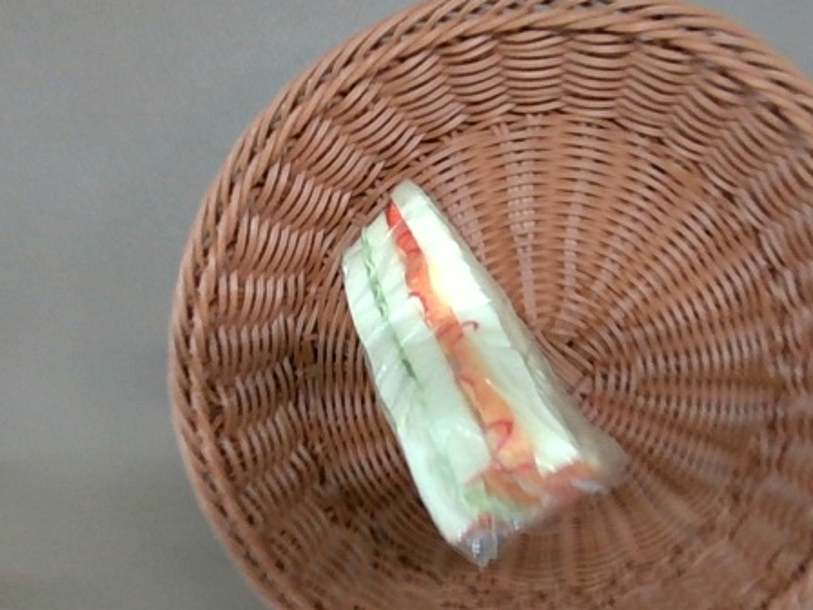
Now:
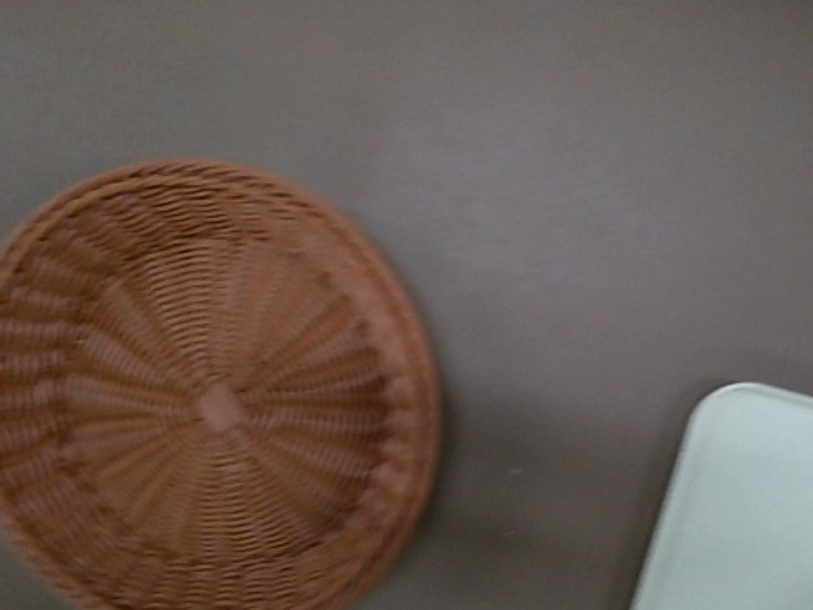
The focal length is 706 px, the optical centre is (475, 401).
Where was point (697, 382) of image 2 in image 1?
out of view
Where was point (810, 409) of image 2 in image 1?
out of view
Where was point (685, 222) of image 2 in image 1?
out of view
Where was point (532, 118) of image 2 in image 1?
out of view
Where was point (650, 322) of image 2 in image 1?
out of view
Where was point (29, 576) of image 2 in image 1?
out of view
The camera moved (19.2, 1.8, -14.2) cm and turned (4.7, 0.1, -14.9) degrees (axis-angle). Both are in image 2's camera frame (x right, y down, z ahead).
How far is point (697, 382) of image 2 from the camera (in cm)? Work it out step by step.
Match in image 1: out of view, so can't triangulate
Depth by eye ≈ 45.1 cm
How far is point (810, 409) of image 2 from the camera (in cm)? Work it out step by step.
Match in image 1: out of view, so can't triangulate
Depth by eye ≈ 44.7 cm
